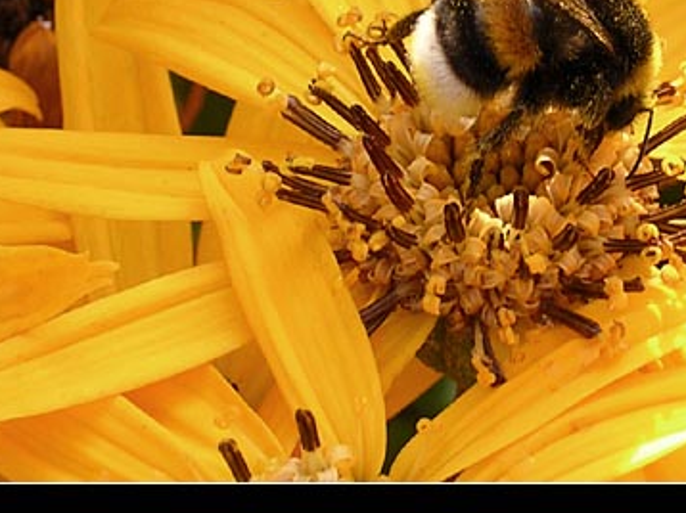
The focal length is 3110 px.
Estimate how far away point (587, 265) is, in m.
0.181
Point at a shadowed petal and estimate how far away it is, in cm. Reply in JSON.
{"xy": [81, 356], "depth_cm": 16.9}
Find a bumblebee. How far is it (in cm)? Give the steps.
Location: (529, 39)
Opposite edges: (403, 18), (654, 75)
Size in pixels = sqrt((654 - 403)**2 + (75 - 18)**2) = 257 px
Real size ~ 1.5 cm
Depth = focal length * real size / size in pixels = 3110 * 1.5 / 257 = 18.2 cm
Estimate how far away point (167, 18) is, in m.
0.185
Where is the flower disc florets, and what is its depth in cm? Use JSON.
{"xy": [501, 213], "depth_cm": 18.0}
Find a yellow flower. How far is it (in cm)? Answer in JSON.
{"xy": [313, 198], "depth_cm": 18.1}
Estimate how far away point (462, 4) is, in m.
0.176
